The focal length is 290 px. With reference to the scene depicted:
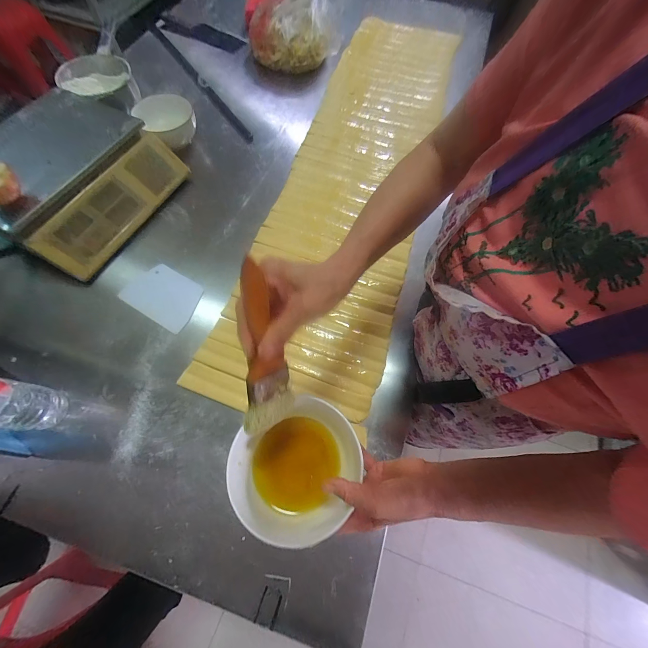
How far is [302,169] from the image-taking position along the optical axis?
0.71m

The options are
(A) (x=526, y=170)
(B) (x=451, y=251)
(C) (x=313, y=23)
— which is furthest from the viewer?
(C) (x=313, y=23)

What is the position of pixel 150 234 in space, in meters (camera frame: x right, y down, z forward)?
(-0.364, -0.188, 0.615)

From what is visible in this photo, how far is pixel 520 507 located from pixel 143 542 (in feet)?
1.60

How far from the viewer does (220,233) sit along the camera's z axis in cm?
64.4

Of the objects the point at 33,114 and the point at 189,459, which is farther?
the point at 33,114

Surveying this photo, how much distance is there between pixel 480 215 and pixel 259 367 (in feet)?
0.79

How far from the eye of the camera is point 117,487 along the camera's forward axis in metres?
0.44

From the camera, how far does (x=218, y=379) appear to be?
505 millimetres

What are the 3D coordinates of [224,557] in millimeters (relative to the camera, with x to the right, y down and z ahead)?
(-139, 326, 404)

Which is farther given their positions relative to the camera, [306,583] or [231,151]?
[231,151]

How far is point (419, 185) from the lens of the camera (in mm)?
320

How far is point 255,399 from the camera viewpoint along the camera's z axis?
0.28 m

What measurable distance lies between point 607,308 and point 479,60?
1.26 m

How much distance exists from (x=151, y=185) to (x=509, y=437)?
0.80m

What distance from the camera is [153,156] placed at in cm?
61.6

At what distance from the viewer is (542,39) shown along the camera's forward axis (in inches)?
8.77

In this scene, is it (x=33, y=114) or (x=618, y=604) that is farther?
(x=618, y=604)

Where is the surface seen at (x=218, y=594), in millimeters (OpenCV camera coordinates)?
(-142, 365, 391)

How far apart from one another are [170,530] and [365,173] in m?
0.80

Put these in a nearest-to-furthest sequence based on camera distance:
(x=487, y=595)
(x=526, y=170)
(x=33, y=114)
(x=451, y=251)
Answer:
(x=526, y=170) < (x=451, y=251) < (x=33, y=114) < (x=487, y=595)

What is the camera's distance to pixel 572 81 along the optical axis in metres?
0.20

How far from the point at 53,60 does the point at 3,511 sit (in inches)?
97.80
